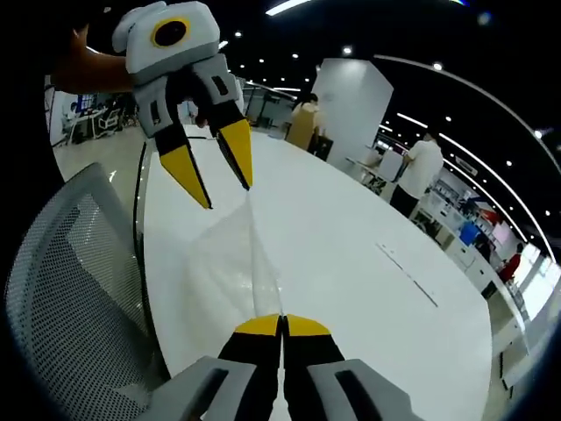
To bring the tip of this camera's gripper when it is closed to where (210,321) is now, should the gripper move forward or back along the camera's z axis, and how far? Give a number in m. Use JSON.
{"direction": "forward", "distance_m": 0.077}

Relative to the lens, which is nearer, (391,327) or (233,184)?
(391,327)

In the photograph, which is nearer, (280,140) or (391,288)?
(391,288)

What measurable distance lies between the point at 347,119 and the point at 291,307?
2.842 m

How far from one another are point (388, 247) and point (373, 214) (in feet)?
0.844

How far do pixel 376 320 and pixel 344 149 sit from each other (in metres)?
2.723

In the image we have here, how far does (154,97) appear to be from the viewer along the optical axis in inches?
3.72

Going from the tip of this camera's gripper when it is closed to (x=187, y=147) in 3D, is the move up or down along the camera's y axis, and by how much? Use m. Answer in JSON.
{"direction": "up", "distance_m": 0.109}

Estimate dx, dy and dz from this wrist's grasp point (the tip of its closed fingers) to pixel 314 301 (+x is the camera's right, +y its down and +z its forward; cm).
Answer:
(4.5, 7.6, 16.0)

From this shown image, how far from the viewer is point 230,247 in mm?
330

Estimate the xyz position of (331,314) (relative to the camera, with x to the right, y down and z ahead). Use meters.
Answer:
(0.085, 0.152, 0.273)

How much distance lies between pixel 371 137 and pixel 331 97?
3.021 feet

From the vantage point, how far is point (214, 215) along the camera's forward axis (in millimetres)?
392

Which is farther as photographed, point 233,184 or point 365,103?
point 365,103

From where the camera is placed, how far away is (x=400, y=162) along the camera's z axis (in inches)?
74.07

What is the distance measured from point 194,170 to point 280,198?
45.4cm

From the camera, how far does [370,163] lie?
233.0cm

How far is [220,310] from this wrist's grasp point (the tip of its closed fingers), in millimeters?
148

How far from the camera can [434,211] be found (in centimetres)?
170.4

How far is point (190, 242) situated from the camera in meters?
0.304

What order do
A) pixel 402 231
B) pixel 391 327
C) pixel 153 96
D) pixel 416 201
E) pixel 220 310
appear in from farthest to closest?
1. pixel 416 201
2. pixel 402 231
3. pixel 391 327
4. pixel 220 310
5. pixel 153 96

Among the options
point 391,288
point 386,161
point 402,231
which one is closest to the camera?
point 391,288

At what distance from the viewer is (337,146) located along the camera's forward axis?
2517 millimetres

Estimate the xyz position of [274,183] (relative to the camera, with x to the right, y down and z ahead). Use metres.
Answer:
(-0.020, -0.140, 0.656)

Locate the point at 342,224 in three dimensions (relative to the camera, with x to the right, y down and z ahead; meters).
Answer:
(0.196, 0.004, 0.564)

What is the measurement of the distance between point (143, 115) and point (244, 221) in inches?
12.83

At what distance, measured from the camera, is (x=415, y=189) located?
1.504 metres
